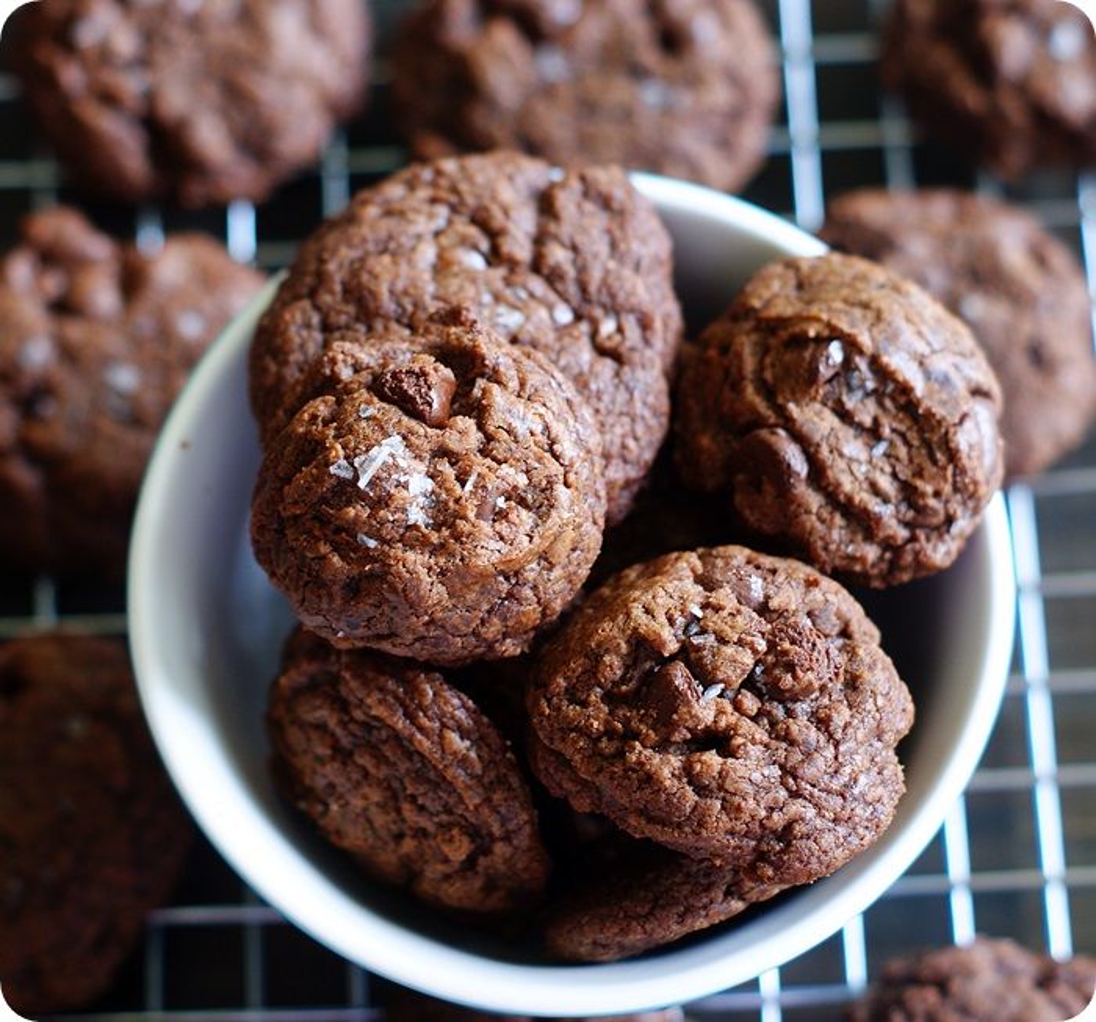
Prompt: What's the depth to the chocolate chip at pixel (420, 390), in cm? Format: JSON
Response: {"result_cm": 30.3}

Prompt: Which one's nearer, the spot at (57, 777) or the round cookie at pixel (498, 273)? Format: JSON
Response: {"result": "round cookie at pixel (498, 273)"}

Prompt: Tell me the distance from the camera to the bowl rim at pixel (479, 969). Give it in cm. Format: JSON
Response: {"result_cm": 32.7}

